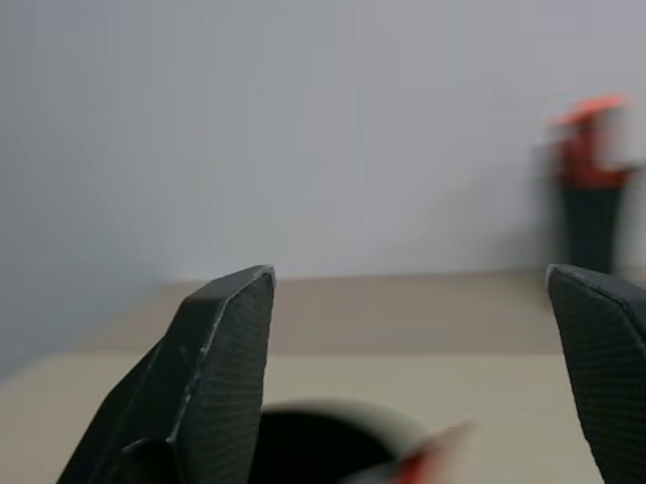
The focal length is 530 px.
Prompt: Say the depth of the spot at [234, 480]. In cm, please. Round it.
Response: 8 centimeters

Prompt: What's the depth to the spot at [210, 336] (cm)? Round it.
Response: 7 centimeters

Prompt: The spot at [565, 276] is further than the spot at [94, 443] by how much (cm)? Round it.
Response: 3 centimeters

